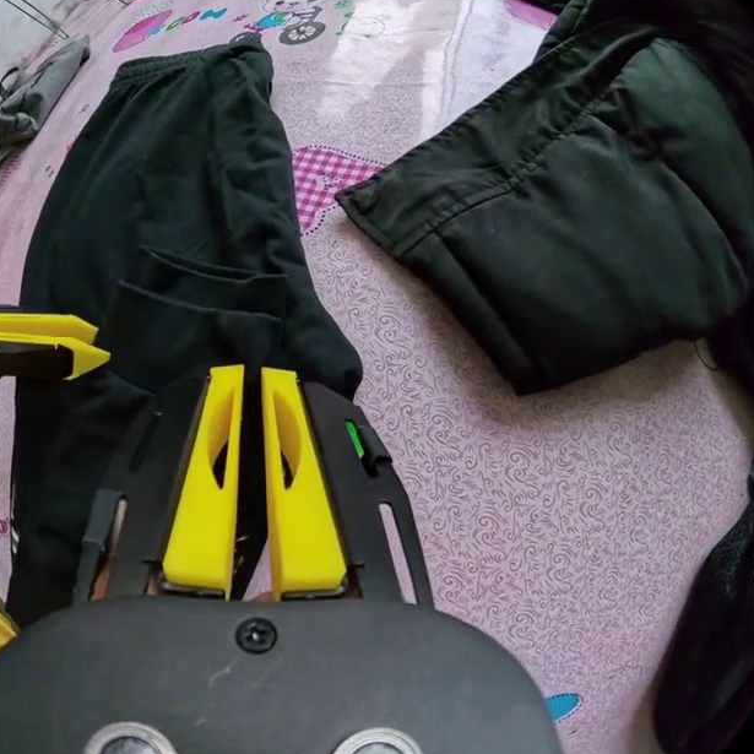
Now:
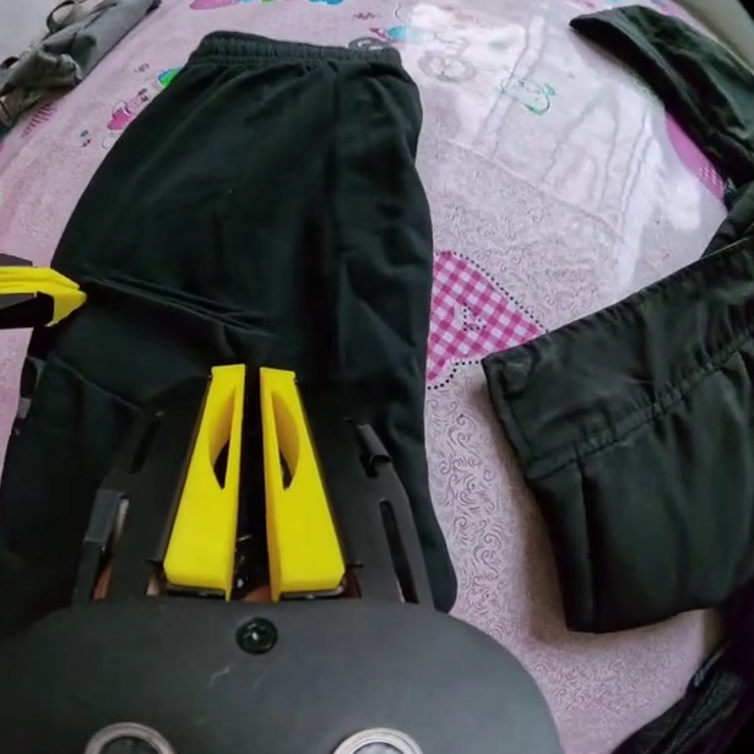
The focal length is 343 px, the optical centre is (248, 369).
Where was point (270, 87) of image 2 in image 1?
[166, 87]
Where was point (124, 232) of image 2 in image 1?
[82, 209]
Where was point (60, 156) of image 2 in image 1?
[32, 189]
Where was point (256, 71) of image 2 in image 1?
[155, 80]
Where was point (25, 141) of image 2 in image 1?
[1, 190]
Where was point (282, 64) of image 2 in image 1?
[173, 69]
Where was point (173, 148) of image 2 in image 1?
[107, 147]
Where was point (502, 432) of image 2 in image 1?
[367, 237]
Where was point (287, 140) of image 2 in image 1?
[179, 116]
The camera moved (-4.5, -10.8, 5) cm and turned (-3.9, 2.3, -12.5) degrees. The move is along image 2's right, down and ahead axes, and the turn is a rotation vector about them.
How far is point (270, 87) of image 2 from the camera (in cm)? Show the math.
Match in image 1: (166, 87)
Lens distortion: too large to triangulate
Depth ≈ 20.0 cm
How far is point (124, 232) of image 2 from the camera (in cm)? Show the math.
Match in image 1: (82, 209)
Lens distortion: too large to triangulate
Depth ≈ 21.5 cm
